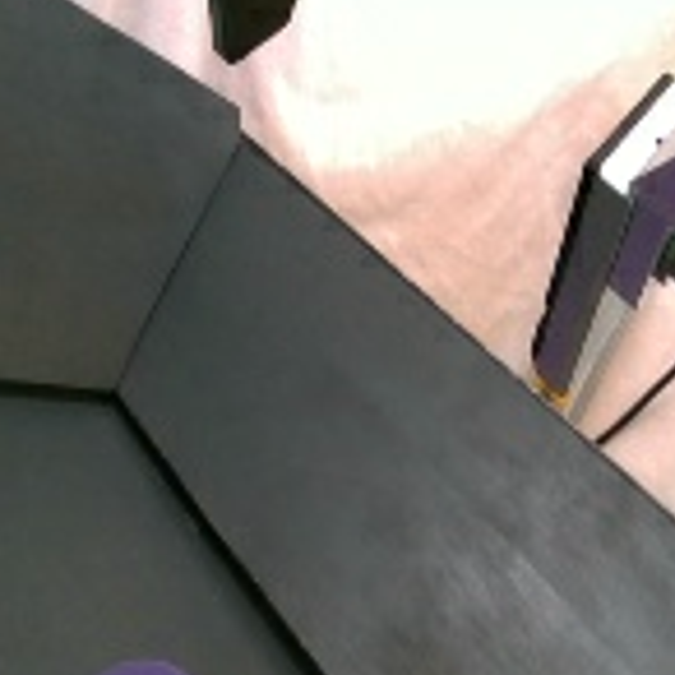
Operator: Compute the depth of pixel (598, 478) in camera coordinates. (Unit: mm) Number only.
Robot: 445
Operator: depth from camera for pixel (312, 2)
(Unit: mm) Number only.
Robot: 703
Operator: Estimate the camera's range to pixel (80, 196). (Unit: mm) Number only.
Robot: 485
